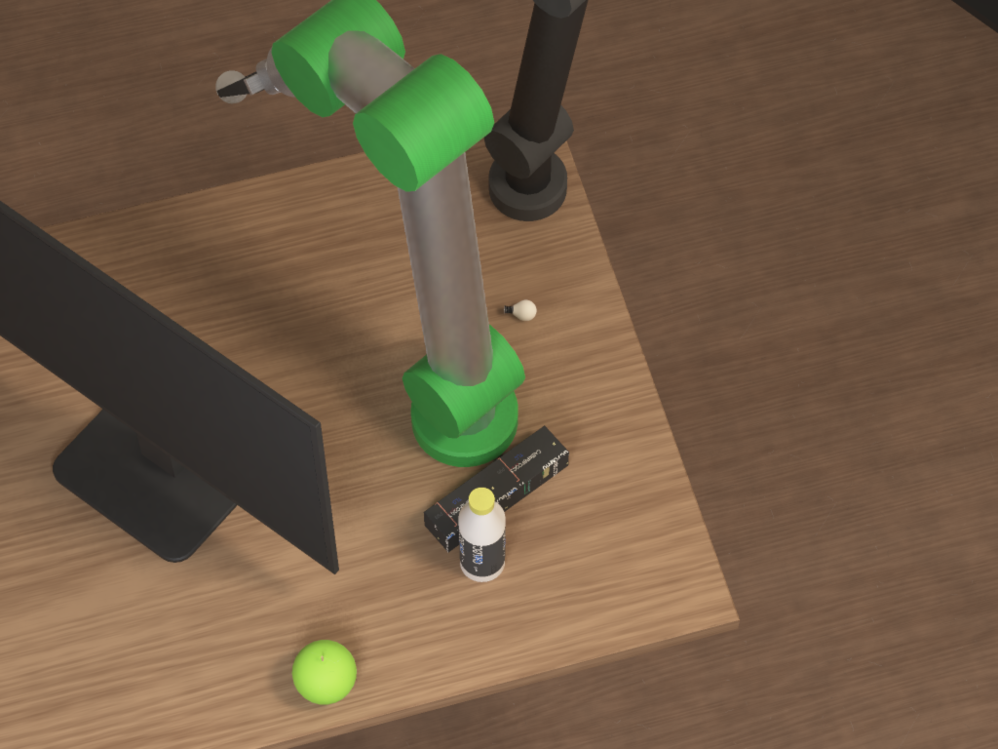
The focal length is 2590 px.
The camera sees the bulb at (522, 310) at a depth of 11 feet.
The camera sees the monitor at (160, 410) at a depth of 10 feet.
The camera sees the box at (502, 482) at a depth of 10 feet.
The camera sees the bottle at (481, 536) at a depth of 10 feet.
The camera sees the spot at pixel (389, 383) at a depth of 11 feet.
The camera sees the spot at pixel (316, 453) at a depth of 9 feet.
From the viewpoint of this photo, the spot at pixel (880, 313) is 14 feet away.
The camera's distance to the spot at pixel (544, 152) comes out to 11 feet.
